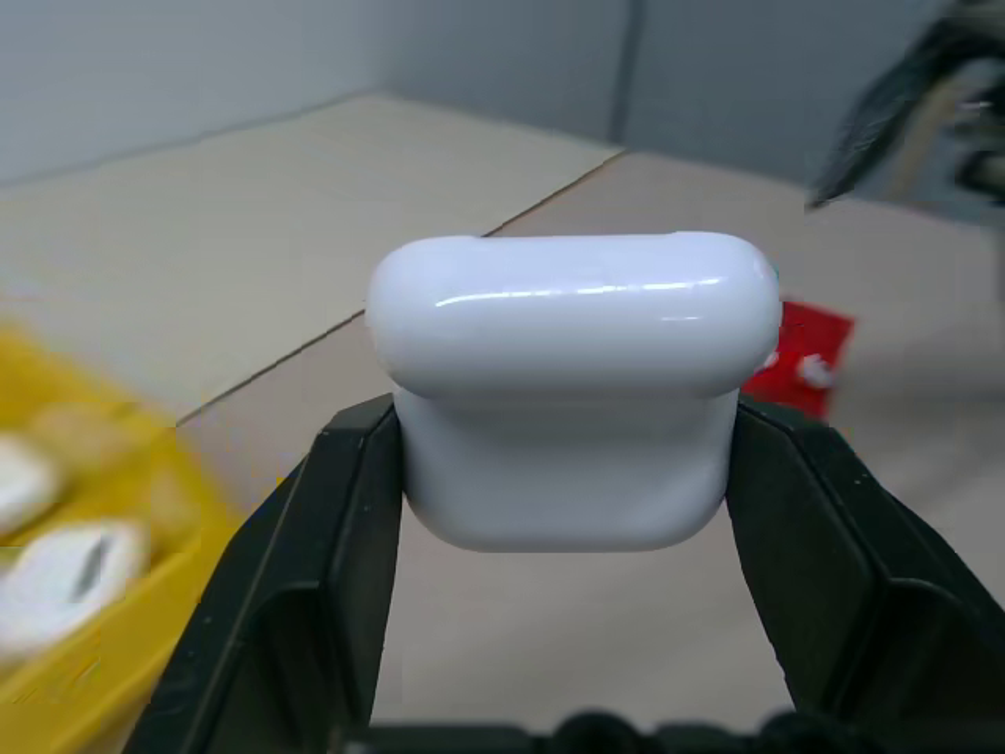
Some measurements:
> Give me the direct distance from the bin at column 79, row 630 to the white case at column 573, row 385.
about 16.4 centimeters
